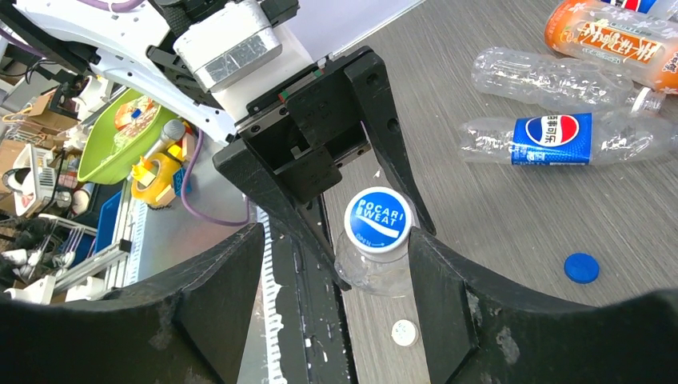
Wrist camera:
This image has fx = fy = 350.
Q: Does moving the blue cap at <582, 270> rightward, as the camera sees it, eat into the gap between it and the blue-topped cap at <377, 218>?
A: no
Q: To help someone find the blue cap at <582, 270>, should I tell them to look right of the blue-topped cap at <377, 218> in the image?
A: yes
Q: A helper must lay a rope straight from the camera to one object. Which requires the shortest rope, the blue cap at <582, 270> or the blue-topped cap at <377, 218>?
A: the blue-topped cap
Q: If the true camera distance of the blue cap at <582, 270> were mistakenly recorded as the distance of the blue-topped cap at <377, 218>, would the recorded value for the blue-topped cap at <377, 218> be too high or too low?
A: too high
